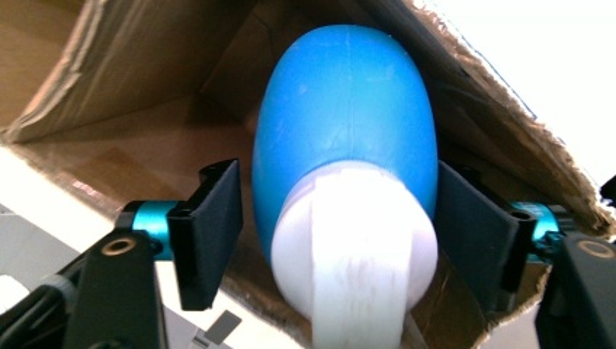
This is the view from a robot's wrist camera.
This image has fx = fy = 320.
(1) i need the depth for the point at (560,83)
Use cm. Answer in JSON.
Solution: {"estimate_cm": 23.5}
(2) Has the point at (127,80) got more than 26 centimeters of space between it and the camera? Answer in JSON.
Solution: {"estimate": false}
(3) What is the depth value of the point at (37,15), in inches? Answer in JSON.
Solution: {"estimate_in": 5.9}
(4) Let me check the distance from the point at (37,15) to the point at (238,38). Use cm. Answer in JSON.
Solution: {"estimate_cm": 11.0}
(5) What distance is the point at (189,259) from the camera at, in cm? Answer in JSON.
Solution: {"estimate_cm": 7.1}
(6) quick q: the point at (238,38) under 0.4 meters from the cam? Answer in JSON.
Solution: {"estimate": true}
